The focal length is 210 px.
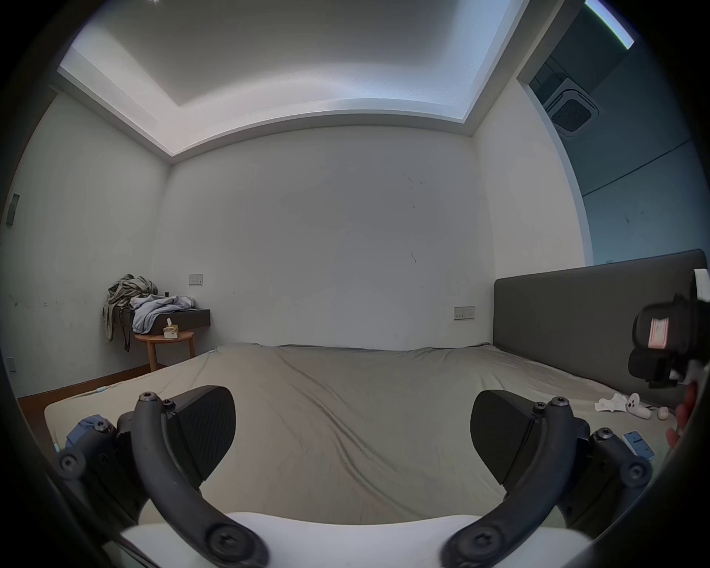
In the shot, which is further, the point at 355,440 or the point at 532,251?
the point at 532,251

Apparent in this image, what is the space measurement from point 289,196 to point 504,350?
1.961 metres

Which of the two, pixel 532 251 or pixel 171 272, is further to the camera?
pixel 171 272

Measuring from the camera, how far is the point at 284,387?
2.574 ft

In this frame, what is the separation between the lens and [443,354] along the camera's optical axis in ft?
4.106

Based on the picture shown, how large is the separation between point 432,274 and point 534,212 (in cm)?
83.0

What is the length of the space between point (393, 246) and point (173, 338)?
5.123ft

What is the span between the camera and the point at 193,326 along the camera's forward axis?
49.69 inches

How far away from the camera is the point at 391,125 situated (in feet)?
4.951

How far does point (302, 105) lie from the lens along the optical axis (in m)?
1.433

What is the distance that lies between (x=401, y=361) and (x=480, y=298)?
2.646ft

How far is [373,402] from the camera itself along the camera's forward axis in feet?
2.251

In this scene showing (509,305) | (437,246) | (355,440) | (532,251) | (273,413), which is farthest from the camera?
(437,246)

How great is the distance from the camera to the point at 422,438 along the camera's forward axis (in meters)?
0.461

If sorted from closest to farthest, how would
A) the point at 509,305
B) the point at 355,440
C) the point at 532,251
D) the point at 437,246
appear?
the point at 355,440 < the point at 532,251 < the point at 509,305 < the point at 437,246

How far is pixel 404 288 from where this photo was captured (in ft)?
4.753

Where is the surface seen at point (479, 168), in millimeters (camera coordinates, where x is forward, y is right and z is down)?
(1461, 1089, -1030)

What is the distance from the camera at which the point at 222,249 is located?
4.961 feet

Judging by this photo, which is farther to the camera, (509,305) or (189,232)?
(189,232)

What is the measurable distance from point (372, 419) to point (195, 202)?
2230mm

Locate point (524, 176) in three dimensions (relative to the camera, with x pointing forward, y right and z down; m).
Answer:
(0.945, 1.092, -0.699)

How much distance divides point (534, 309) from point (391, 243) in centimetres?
104.3

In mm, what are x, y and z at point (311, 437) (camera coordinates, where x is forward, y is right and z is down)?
(471, -120, 417)
